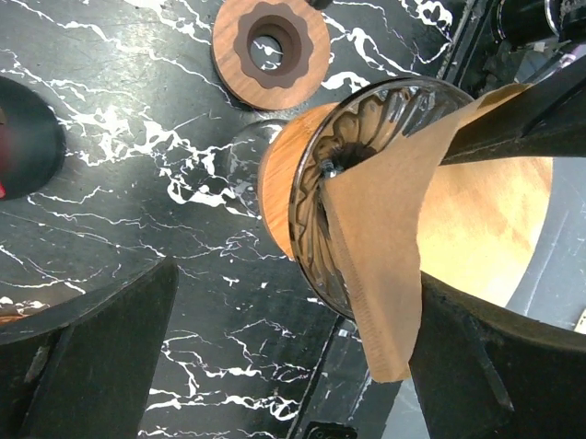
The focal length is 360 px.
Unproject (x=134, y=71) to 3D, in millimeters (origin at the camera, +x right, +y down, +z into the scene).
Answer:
(-127, -119, 286)

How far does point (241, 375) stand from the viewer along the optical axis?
376 mm

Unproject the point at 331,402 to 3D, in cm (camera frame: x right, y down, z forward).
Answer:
(4.6, 21.9, 42.8)

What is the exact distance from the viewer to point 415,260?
0.113m

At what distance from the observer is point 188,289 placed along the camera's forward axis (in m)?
0.337

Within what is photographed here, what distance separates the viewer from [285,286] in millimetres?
372

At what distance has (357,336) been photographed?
0.421 metres

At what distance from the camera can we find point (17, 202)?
0.905 ft

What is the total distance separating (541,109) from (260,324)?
320mm

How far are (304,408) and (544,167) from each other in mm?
367

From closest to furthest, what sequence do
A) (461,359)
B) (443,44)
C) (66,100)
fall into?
(461,359), (66,100), (443,44)

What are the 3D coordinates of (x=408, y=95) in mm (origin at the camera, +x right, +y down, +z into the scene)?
(47, -51, 149)

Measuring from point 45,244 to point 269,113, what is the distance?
0.219 m

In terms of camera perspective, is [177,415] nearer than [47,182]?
No

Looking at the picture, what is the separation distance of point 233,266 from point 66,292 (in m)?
0.144

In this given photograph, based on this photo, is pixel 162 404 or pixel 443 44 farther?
pixel 443 44

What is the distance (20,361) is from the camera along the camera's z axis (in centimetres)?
6.2

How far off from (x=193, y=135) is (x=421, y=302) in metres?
0.254

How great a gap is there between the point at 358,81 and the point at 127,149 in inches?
8.79

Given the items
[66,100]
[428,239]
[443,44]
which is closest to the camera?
[428,239]

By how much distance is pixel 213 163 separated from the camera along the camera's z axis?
32.2 cm

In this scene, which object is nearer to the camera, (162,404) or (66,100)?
(66,100)

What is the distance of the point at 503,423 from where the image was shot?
0.073 m
